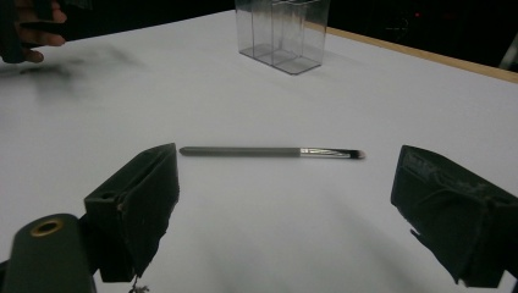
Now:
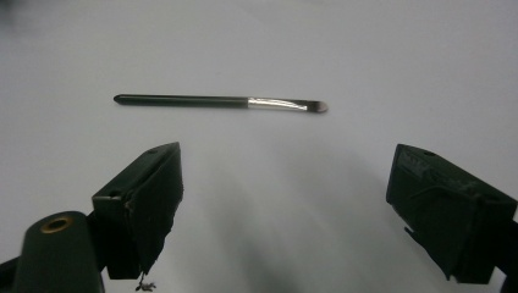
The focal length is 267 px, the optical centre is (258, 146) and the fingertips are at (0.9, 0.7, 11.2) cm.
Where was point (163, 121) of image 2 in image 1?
[225, 168]
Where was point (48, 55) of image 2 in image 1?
[108, 114]
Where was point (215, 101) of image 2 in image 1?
[270, 152]
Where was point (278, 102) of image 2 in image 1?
[325, 151]
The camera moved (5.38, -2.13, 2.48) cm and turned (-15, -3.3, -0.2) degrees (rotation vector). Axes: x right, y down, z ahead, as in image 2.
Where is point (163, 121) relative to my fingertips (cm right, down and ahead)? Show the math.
In image 1: (225, 168)
Lens distortion: small
Without the rotation = (225, 168) rotated by (15, 3.3, 0.2) degrees = (240, 97)
Parallax in x = 240 - 163 = 77 px
Pixels from centre = 240 - 258 = -18 px
Depth = (focal length * move right - pixels from centre * move ahead) / parallax = (267 * 5.38 - (-18) * 2.48) / 77 = (1436.46 - (-44.64)) / 77 = 1481.1 / 77 = 19.2 cm
Right of the camera = (x - centre x) * depth / focal length = (163 - 258) * 19.2 / 267 = -6.8 cm
Down from the camera = (y - centre y) * depth / focal length = (121 - 146) * 19.2 / 267 = -1.8 cm
Offset = (right, down, depth) - fingertips = (-6.8, -1.8, 19.2) - (0.9, 0.7, 11.2) = (-7.7, -2.5, 8.0) cm
Between the fingers? no
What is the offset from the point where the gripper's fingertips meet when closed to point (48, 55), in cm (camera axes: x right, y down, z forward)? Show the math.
In image 1: (108, 114)
Lens distortion: small
Without the rotation = (108, 114) rotated by (15, 3.3, 0.2) degrees = (119, 41)
Parallax in x = 119 - 48 = 71 px
Pixels from centre = 119 - 258 = -139 px
Depth = (focal length * move right - pixels from centre * move ahead) / parallax = (267 * 5.38 - (-139) * 2.48) / 71 = (1436.46 - (-344.72)) / 71 = 1781.18 / 71 = 25.1 cm
Right of the camera: about -20.0 cm
Down from the camera: about -8.6 cm
Offset = (right, down, depth) - fingertips = (-20.0, -8.6, 25.1) - (0.9, 0.7, 11.2) = (-20.9, -9.3, 13.9) cm
Between the fingers? no
